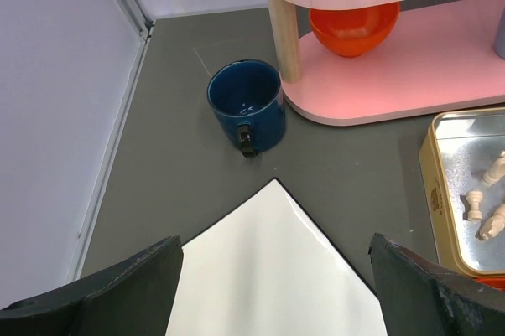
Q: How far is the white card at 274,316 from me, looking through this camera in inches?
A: 13.5
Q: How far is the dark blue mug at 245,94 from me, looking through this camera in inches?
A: 17.2
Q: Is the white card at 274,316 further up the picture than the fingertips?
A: no
